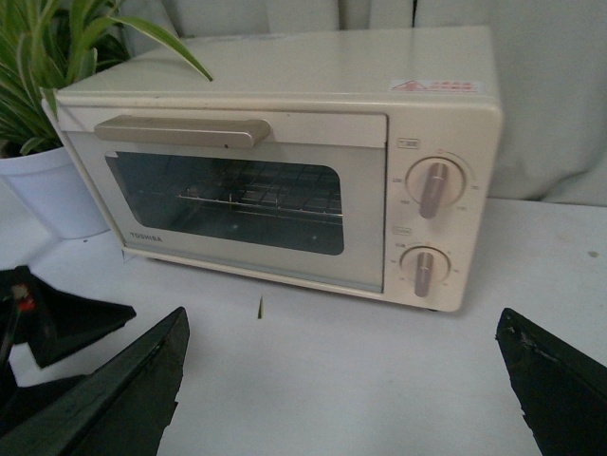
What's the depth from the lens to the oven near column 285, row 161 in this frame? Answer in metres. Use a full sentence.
The oven near column 285, row 161 lies at roughly 0.284 metres from the camera.
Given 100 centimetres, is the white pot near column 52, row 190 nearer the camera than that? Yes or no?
Yes
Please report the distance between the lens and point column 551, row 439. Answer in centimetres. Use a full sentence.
In this image, the depth of point column 551, row 439 is roughly 8.1 centimetres.
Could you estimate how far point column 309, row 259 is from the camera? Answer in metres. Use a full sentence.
From the viewpoint of this photo, point column 309, row 259 is 0.345 metres away.
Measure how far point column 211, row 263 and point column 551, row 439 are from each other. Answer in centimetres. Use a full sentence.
As the crow flies, point column 211, row 263 to point column 551, row 439 is 35.2 centimetres.
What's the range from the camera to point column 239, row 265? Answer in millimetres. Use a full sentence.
The camera is separated from point column 239, row 265 by 386 millimetres.
